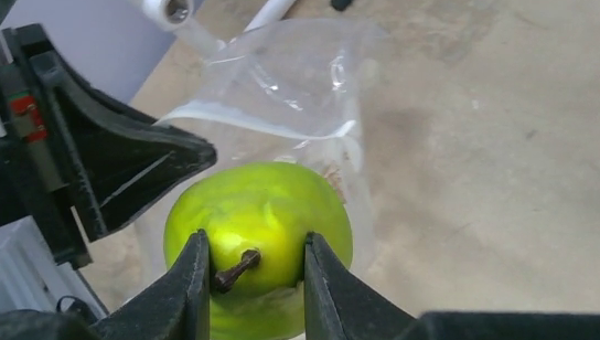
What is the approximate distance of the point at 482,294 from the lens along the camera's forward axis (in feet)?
1.205

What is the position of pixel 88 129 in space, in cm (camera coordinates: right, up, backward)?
(-9.3, 1.8, -20.5)

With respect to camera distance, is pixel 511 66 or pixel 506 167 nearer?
pixel 506 167

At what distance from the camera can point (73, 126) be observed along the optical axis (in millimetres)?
198

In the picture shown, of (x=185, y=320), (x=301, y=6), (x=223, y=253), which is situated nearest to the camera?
(x=185, y=320)

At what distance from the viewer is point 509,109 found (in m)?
0.412

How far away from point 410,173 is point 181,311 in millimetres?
368

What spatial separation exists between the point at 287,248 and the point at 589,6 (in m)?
0.406

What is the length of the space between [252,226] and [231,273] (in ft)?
0.058

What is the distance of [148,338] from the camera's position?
2.60 inches

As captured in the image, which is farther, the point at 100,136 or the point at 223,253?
the point at 100,136

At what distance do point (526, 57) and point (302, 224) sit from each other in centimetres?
35.7

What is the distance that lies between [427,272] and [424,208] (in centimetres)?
5.4

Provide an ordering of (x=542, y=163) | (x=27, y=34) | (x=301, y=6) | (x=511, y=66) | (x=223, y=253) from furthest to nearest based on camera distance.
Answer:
(x=301, y=6) → (x=511, y=66) → (x=542, y=163) → (x=27, y=34) → (x=223, y=253)

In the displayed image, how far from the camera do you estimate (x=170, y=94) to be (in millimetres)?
623

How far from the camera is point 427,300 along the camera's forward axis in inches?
15.05

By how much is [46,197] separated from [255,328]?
111mm

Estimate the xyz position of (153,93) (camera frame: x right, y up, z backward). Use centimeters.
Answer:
(-20.1, 10.5, -64.0)

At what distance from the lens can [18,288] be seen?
1.991 feet

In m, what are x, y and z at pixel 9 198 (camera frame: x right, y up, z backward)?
(-0.124, -0.012, -0.196)

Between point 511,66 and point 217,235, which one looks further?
point 511,66

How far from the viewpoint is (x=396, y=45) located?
0.488 m

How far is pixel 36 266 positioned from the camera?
0.609 metres
